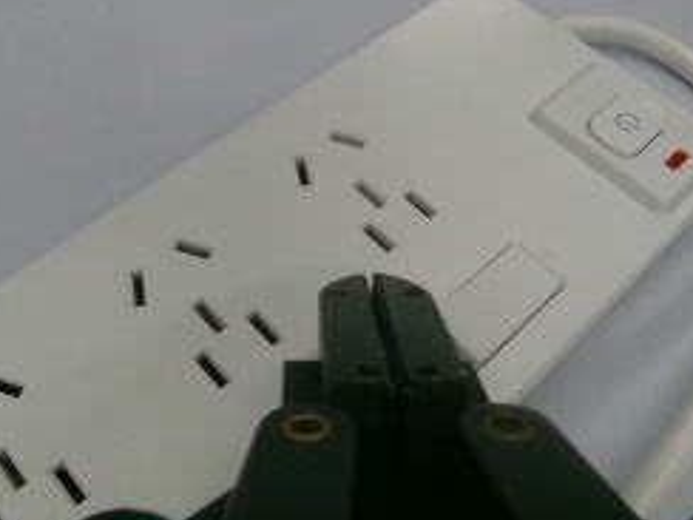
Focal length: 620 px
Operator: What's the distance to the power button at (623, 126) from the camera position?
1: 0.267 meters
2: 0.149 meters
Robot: 2
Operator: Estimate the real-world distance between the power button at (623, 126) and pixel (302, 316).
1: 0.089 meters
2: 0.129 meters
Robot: 1
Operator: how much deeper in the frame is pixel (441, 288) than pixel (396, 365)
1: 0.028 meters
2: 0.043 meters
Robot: 2
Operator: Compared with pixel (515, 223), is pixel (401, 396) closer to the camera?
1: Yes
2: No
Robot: 1
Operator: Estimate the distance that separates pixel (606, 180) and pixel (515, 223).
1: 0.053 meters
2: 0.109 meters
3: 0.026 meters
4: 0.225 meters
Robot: 3
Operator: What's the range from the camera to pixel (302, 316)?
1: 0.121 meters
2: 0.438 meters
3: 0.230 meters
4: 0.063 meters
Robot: 1
